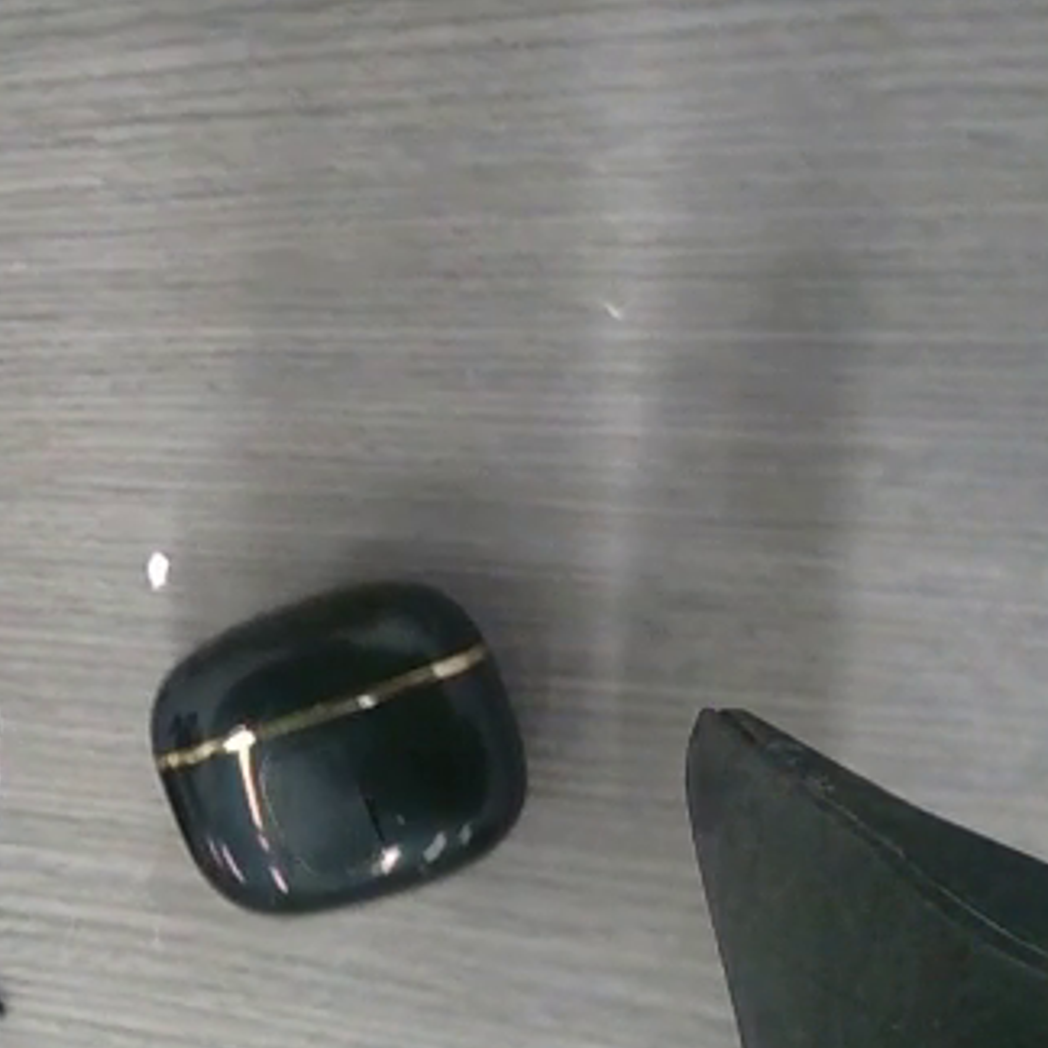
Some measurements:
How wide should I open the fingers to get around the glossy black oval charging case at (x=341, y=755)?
Close to 5.0 centimetres.
